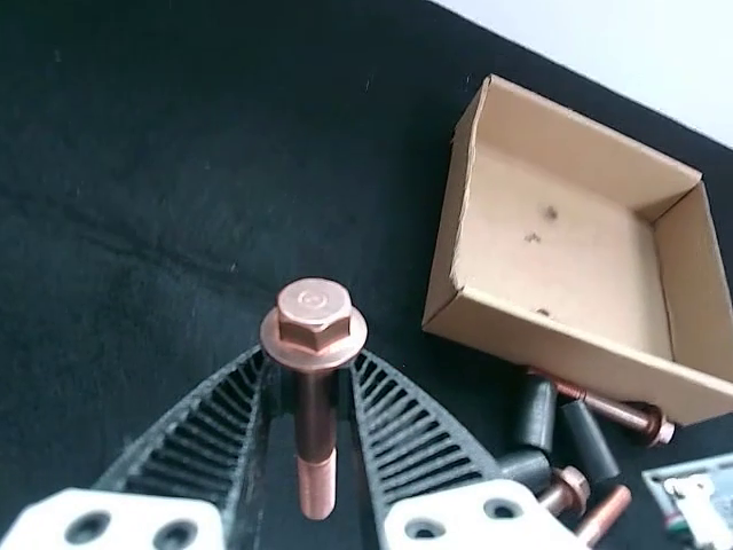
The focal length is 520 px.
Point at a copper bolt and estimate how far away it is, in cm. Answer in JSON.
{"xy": [568, 492], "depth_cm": 20.7}
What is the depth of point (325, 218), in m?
0.25
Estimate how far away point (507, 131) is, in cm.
31.1
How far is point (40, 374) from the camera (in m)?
0.17
